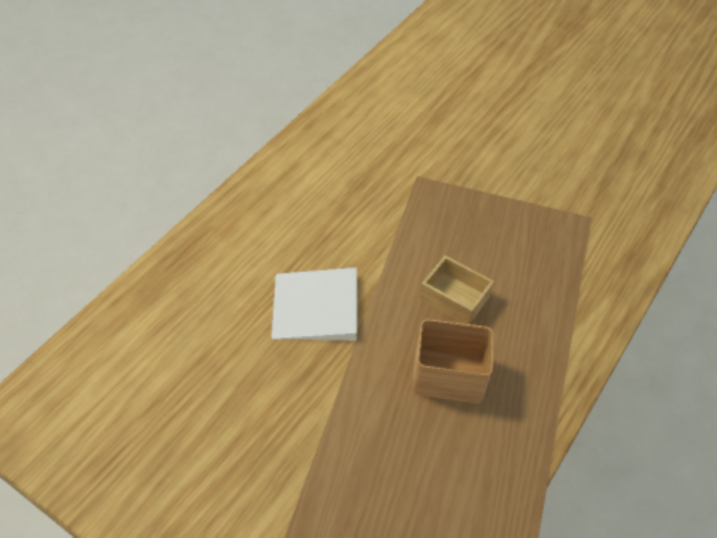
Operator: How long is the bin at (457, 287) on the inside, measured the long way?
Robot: 2.5 inches
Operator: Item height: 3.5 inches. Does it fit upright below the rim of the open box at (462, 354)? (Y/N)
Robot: N
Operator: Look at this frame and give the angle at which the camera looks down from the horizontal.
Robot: 51 deg
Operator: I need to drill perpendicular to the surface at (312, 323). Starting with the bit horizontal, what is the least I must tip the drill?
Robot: 81 deg
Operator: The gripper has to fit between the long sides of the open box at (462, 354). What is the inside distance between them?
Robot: 2.4 inches
